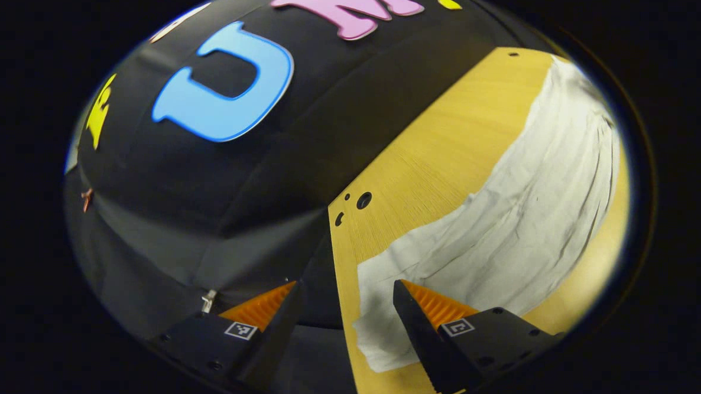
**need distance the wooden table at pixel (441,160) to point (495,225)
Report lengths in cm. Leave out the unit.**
22.1

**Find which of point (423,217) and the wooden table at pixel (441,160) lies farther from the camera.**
wooden table at pixel (441,160)

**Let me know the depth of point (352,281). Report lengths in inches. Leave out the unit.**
13.7

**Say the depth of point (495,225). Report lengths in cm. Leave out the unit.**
18.9

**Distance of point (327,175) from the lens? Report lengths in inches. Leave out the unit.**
22.8

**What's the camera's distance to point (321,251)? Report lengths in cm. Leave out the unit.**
63.4

